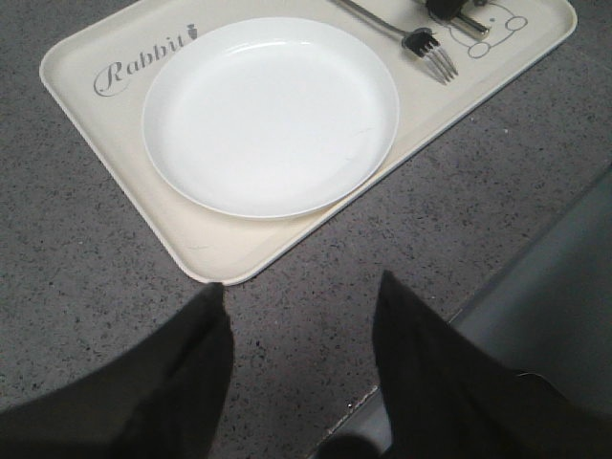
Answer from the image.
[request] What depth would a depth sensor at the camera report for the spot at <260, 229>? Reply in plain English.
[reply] I'd estimate 12.3 inches.
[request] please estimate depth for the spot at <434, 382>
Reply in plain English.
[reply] Looks like 3.3 inches.
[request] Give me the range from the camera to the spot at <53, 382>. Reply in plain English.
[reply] I'd estimate 10.6 inches.
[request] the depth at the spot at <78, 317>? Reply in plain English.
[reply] Close to 11.3 inches.
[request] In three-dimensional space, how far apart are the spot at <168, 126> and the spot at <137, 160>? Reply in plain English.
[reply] Roughly 1.3 inches.
